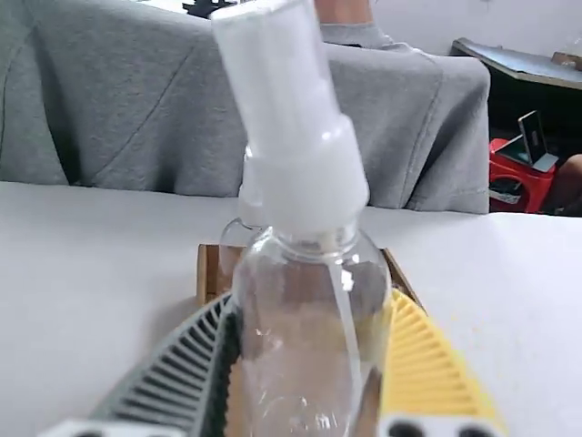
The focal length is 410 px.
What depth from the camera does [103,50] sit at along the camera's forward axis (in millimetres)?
428

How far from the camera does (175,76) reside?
0.440 metres

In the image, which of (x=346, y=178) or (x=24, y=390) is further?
(x=24, y=390)

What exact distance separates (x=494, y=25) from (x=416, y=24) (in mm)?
476

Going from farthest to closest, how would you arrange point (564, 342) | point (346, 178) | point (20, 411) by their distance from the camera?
point (564, 342) > point (20, 411) > point (346, 178)

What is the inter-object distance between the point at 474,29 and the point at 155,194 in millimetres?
2591

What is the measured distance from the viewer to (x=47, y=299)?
14.08 inches

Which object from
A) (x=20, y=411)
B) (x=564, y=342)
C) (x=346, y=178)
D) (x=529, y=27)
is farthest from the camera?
(x=529, y=27)

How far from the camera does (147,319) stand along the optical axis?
352 mm

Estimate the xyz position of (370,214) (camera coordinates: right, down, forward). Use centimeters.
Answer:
(10.7, -0.8, 55.5)

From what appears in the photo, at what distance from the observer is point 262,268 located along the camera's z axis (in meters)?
0.104

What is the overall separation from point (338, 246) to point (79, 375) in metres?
0.286

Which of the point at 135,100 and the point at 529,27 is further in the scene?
the point at 529,27

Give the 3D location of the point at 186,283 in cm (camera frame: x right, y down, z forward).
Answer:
(-10.0, 6.1, 39.4)

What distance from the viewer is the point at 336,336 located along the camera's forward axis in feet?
0.351

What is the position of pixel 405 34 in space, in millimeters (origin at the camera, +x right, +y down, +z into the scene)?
(684, -1118, 2478)

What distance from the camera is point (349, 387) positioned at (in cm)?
11.6

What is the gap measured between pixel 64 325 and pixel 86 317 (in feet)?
0.057

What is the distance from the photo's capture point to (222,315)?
114mm

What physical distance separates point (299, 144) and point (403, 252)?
1.429 feet

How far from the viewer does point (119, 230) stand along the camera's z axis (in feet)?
1.447

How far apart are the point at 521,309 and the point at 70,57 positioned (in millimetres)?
544

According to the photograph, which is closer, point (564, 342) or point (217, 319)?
point (217, 319)
